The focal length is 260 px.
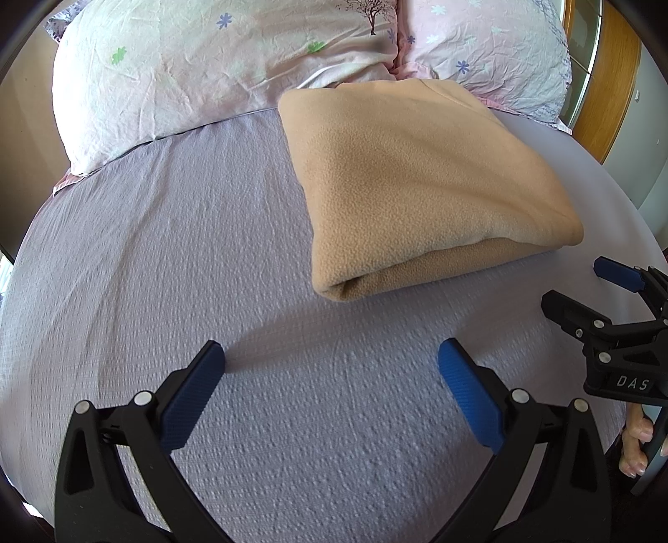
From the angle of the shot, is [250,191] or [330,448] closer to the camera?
[330,448]

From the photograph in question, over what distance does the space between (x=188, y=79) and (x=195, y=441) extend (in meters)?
0.324

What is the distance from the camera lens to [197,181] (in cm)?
18.8

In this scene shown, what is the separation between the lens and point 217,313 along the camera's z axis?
124 mm

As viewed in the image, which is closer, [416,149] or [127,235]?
[416,149]

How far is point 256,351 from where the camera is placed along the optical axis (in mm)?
113

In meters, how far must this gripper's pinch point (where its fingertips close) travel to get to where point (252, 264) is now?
0.061

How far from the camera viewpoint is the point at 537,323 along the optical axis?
0.385 feet

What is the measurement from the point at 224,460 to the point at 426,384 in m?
0.098

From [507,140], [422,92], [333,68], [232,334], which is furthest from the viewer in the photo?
[333,68]

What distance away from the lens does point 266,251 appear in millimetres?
145

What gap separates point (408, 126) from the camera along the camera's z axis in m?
0.140

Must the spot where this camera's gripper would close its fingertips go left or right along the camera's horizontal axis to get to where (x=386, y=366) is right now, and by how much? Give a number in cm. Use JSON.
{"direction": "right", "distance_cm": 2.5}

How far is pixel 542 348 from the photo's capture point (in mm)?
108

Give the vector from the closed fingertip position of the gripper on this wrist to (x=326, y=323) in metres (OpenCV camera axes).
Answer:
(-0.003, -0.011, -0.009)

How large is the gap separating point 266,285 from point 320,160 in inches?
2.73

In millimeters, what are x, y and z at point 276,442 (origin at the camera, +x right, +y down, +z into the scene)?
(-24, 72, 90)

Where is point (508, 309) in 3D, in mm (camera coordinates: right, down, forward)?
(103, 21, 123)

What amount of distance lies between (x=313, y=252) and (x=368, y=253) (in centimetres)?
2.2

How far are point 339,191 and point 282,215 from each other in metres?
0.069

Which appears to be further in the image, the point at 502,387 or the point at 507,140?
the point at 507,140

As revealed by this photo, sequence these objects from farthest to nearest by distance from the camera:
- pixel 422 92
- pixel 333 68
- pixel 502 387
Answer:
pixel 333 68
pixel 422 92
pixel 502 387

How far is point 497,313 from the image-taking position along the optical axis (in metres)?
0.122

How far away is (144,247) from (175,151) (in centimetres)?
14.5

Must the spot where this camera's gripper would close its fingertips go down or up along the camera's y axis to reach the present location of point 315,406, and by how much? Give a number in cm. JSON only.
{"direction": "down", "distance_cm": 2.2}

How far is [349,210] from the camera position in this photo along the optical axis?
0.323 feet

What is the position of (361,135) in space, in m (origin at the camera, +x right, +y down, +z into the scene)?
(0.015, -0.073, 0.121)
